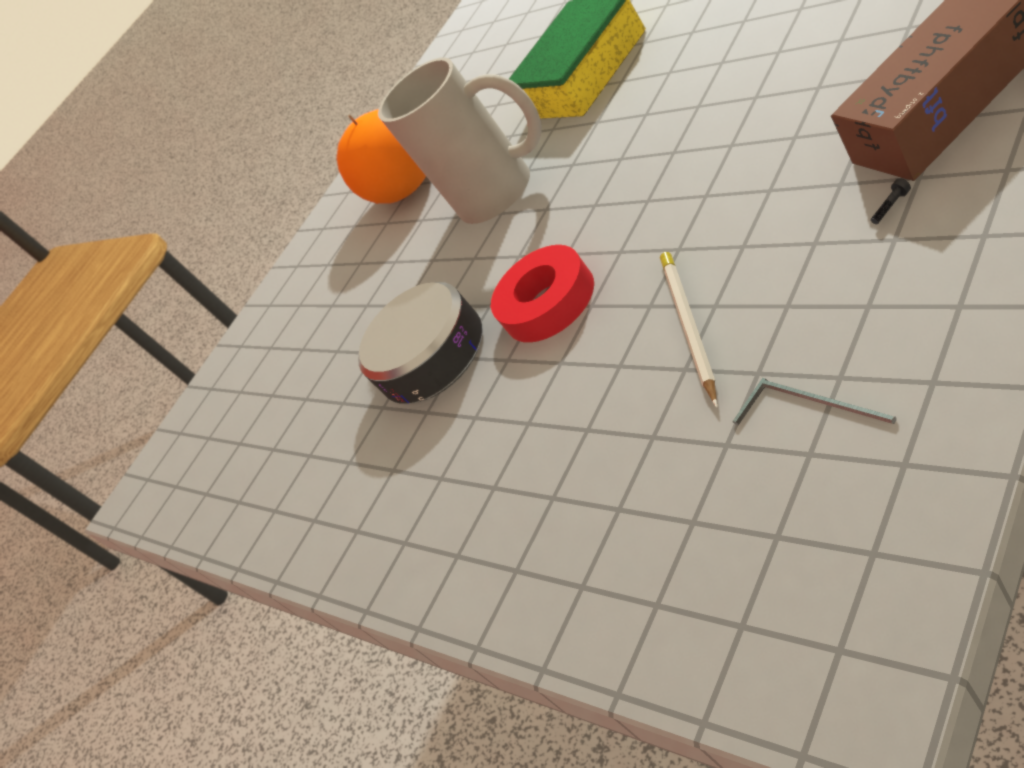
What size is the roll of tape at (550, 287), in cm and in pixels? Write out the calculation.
Physical size ≈ 6.5 cm
Edge pixels: (501, 324), (584, 263)
Size in pixels = √((584 - 501)² + (324 - 263)²) = 103 px
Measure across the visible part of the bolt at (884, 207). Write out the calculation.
Physical size ≈ 2.9 cm
Edge pixels: (872, 222), (905, 181)
Size in pixels = √((905 - 872)² + (222 - 181)²) = 53 px
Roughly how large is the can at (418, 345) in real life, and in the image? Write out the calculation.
Physical size ≈ 8.2 cm
Edge pixels: (377, 387), (465, 299)
Size in pixels = √((465 - 377)² + (387 - 299)²) = 124 px
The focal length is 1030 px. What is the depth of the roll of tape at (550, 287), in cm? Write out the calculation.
Distance = focal length × physical size / size in pixels = 1030 × 6.5 / 103 = 65.0 cm
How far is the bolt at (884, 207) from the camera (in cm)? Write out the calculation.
Distance = focal length × physical size / size in pixels = 1030 × 2.9 / 53 = 56.4 cm
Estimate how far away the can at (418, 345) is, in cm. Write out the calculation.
Distance = focal length × physical size / size in pixels = 1030 × 8.2 / 124 = 68.1 cm
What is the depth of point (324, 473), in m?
0.699
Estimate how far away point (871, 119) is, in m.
0.553
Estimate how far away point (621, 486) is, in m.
0.542
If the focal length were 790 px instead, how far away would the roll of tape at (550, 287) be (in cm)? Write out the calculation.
Distance = focal length × physical size / size in pixels = 790 × 6.5 / 103 = 49.9 cm
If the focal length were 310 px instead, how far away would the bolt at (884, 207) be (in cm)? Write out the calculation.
Distance = focal length × physical size / size in pixels = 310 × 2.9 / 53 = 17.0 cm
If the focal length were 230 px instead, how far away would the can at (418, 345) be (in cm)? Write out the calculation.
Distance = focal length × physical size / size in pixels = 230 × 8.2 / 124 = 15.2 cm
